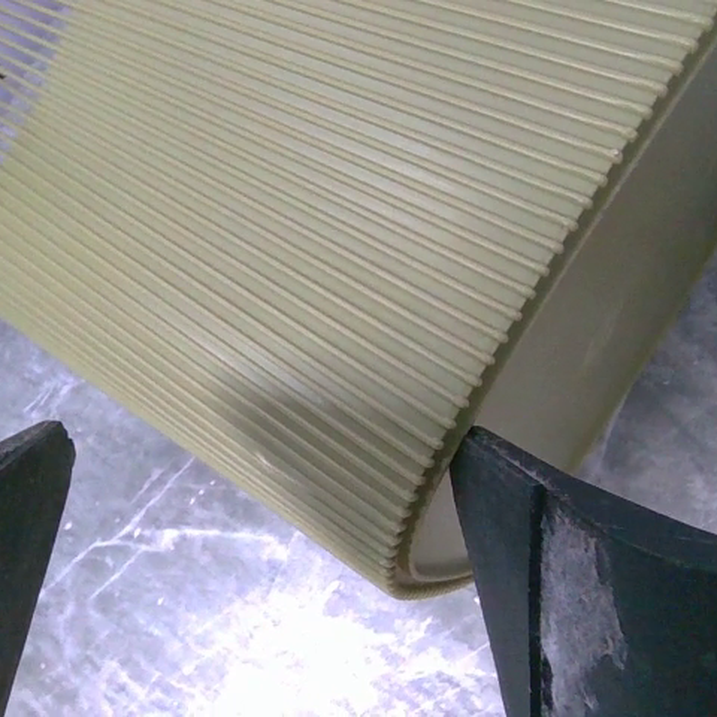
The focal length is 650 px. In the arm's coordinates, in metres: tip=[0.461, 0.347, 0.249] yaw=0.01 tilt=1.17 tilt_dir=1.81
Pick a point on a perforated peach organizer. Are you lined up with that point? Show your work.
Perforated peach organizer: at (344, 217)
Spot straight below the gripper: (290, 443)
Gap right in the image ~ 0.019 m
Gap up in the image ~ 0.055 m
Image right, in the arm's axes = (cos(yaw), sin(yaw)) = (cos(0.01), sin(0.01)) = (1.000, 0.010)
Image up, in the arm's axes = (-sin(yaw), cos(yaw)) = (-0.010, 1.000)
Move = gap right * image right + gap up * image up = 0.019 * (1.000, 0.010) + 0.055 * (-0.010, 1.000) = (0.018, 0.055) m
Goal = tip + move = (0.461, 0.347) + (0.018, 0.055) = (0.479, 0.402) m
Length of the move = sqrt(0.018**2 + 0.055**2) = 0.058 m
Lined up (within 0.02 m)? 0.058 >= 0.02, so no
